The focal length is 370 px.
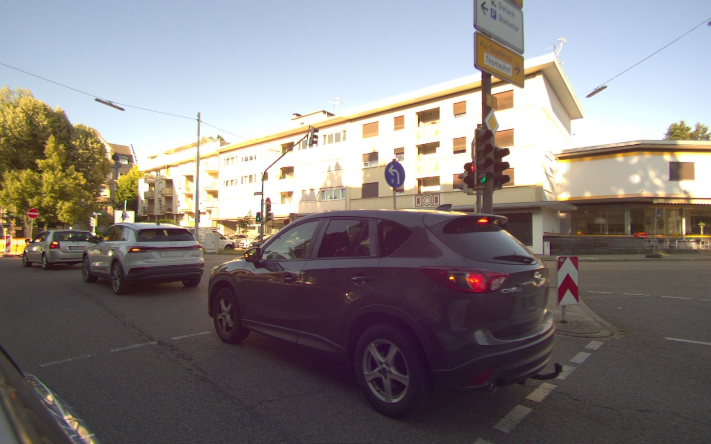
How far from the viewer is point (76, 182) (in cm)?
4260

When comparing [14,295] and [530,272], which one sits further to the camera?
[14,295]

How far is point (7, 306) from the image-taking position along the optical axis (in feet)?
24.4

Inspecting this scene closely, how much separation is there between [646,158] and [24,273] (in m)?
34.8

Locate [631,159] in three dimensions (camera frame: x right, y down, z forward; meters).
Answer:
(19.31, -4.07, 25.38)

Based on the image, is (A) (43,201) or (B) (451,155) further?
(A) (43,201)

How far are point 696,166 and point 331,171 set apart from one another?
28257mm

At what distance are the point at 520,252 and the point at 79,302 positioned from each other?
8943mm

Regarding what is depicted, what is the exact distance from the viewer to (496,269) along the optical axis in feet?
8.48

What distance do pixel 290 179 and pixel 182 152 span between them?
26.9 m

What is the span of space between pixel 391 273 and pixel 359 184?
30.1 meters

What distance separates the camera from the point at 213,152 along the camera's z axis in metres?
51.1

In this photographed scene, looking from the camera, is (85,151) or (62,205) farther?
(85,151)

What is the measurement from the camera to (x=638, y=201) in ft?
82.9

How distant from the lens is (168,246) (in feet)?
27.3

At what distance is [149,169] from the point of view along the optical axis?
6413 cm

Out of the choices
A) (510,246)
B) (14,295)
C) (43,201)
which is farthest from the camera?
(43,201)

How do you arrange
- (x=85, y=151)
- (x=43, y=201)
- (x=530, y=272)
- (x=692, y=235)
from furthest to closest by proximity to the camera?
1. (x=85, y=151)
2. (x=43, y=201)
3. (x=692, y=235)
4. (x=530, y=272)

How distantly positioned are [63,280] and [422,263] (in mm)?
12942

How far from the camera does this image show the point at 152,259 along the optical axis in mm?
7990

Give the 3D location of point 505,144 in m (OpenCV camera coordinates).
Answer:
(11.21, -5.36, 26.66)

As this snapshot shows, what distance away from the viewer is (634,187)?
2519cm

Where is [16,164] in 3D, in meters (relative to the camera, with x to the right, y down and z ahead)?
(-38.56, -6.28, 42.72)
